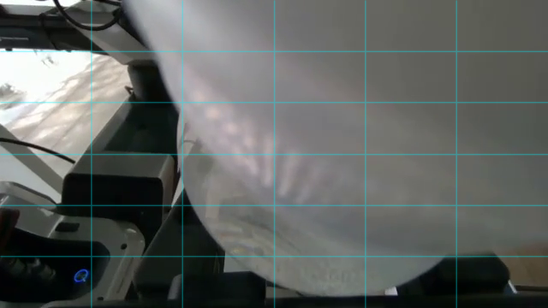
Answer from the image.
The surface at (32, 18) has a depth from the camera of 42.6 cm.
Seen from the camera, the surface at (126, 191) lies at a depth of 39.3 cm.
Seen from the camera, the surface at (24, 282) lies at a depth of 31.3 cm.
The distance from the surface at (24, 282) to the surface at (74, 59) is 269.0 cm.
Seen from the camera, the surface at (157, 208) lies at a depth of 39.1 cm.
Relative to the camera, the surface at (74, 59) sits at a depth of 237.5 cm.
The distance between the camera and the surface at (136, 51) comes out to 45.8 cm.
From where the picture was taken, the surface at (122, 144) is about 45.0 cm away.
